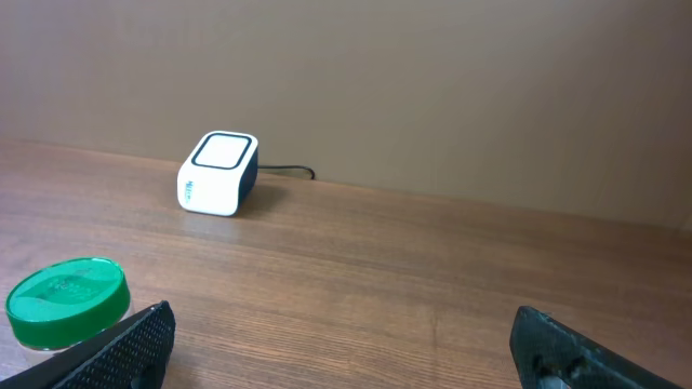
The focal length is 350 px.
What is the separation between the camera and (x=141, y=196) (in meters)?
0.529

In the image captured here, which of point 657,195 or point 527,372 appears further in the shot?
point 657,195

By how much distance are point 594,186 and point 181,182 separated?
0.656 meters

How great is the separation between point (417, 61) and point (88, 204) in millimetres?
526

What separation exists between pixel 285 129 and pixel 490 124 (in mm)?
341

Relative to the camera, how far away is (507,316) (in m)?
0.365

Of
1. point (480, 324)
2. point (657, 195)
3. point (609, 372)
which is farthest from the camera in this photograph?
point (657, 195)

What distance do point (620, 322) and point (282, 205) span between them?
1.445ft

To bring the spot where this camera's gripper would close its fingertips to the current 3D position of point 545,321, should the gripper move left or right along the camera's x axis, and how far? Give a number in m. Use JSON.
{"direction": "right", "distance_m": 0.047}

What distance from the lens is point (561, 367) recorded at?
73mm

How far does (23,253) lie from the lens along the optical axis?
1.272 ft

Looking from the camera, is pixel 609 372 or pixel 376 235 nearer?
pixel 609 372

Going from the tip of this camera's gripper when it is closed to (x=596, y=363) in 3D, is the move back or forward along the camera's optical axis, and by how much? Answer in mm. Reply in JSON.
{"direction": "back", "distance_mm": 31}

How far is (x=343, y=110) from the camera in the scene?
585mm

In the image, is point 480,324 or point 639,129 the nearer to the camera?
point 480,324

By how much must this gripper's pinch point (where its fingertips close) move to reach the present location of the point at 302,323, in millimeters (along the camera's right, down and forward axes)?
(-38, 88, 236)

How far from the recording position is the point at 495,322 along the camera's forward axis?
1.164 feet

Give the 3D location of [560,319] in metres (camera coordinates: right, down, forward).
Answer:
(0.231, 0.134, 0.368)

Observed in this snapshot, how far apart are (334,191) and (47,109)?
566 millimetres

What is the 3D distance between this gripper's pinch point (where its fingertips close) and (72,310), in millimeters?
211

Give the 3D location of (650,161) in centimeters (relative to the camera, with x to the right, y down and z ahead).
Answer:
(49.3, -5.1, 55.7)

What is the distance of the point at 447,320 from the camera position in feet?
1.154

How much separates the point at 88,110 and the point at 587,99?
2.797 feet

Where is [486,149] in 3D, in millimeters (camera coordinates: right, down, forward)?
(238, -72, 583)

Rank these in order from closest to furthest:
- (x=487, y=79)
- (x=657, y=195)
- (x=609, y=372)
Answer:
(x=609, y=372)
(x=487, y=79)
(x=657, y=195)

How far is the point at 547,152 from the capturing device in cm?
57.2

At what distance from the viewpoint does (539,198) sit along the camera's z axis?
23.94 inches
